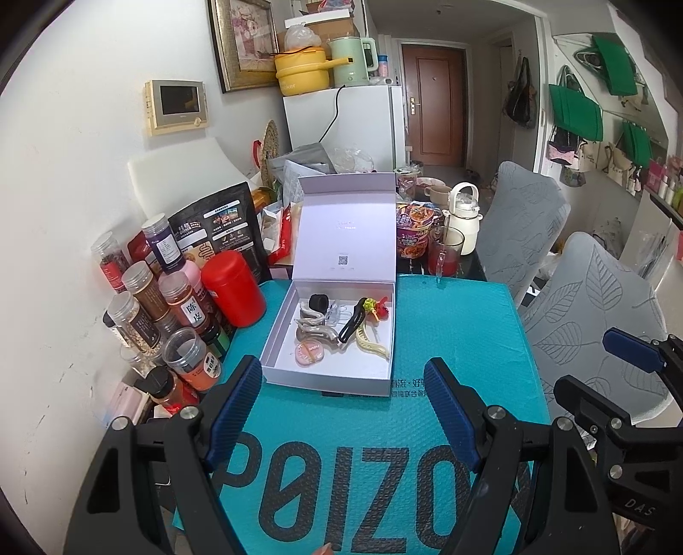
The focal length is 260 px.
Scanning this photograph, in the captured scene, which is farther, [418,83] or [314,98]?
[418,83]

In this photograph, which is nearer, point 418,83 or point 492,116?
point 492,116

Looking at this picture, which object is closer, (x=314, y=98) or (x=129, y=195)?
(x=129, y=195)

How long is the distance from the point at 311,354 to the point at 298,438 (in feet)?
0.528

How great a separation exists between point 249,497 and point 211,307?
39.9 cm

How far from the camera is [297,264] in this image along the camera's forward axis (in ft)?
1.891

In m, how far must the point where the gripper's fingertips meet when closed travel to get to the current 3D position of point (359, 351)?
0.363

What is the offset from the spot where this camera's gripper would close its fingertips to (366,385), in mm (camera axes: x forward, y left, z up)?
(262, -43, -117)

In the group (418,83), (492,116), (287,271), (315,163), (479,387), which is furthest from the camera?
(418,83)

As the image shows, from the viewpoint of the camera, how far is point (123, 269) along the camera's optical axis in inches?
14.89

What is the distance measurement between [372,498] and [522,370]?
0.346 metres

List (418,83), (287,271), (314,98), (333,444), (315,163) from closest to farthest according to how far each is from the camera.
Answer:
(333,444) < (287,271) < (315,163) < (314,98) < (418,83)

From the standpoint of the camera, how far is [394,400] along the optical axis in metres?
0.404

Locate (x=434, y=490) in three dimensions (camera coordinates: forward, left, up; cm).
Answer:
(27.8, -13.7, -29.1)

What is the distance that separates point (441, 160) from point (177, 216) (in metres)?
4.034

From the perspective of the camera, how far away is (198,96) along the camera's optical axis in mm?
514

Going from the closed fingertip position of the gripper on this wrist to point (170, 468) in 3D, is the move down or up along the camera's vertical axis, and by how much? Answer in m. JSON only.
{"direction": "down", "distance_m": 0.017}

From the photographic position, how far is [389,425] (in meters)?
0.371

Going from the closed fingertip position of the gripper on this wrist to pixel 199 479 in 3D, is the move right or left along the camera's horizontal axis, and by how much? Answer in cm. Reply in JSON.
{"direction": "left", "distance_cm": 3.8}

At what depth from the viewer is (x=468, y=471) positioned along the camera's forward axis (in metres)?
0.289

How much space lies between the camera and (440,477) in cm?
29.3

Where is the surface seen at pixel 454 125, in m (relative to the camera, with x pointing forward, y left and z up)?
(3.074, -1.702, 2.438)

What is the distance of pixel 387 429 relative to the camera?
367mm

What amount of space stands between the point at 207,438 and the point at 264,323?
0.515m

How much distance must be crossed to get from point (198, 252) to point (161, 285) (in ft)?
0.503

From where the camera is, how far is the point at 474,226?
1.997 feet

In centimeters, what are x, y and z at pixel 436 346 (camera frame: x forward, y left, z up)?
(47.0, -18.4, -10.9)
